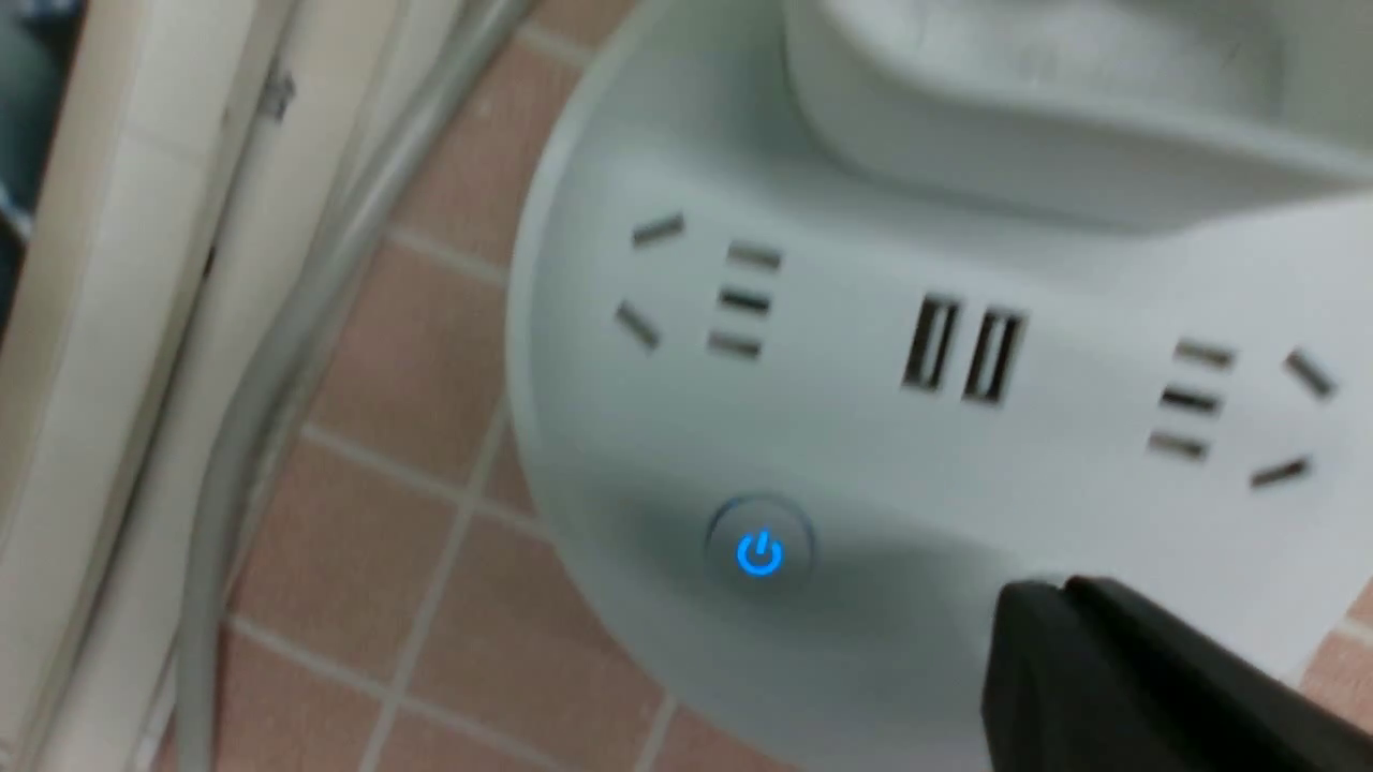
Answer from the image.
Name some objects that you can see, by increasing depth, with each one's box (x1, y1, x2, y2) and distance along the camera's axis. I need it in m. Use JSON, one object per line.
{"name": "white plastic box", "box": [786, 0, 1373, 229], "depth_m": 0.092}
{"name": "gray cable", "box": [175, 0, 533, 772], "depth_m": 0.168}

